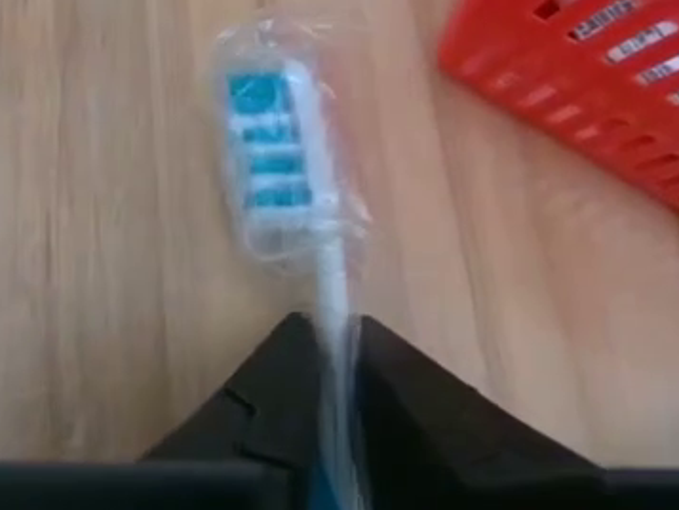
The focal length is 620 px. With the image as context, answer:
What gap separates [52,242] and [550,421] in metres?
0.09

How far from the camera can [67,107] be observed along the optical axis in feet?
0.31

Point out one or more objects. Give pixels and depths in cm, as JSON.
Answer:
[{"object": "toothbrush", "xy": [276, 153], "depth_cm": 10.3}]

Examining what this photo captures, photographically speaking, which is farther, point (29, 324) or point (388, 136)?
point (388, 136)

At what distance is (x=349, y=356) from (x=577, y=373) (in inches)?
1.84

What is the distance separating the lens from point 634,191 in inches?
5.19

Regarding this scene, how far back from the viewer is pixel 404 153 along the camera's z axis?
0.12m

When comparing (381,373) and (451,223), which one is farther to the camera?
(451,223)

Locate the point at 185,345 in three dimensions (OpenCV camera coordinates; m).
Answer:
(-0.024, 0.014, 0.096)

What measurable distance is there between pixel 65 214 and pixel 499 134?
0.08 m

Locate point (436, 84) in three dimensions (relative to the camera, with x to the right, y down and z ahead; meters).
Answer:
(0.018, -0.033, 0.120)

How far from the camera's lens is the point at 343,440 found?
0.319 ft

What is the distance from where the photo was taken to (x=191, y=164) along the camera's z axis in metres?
0.10

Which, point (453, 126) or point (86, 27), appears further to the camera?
point (453, 126)

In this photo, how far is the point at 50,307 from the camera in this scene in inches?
3.53

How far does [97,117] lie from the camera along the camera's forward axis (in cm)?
9.7

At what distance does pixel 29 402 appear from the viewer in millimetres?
86
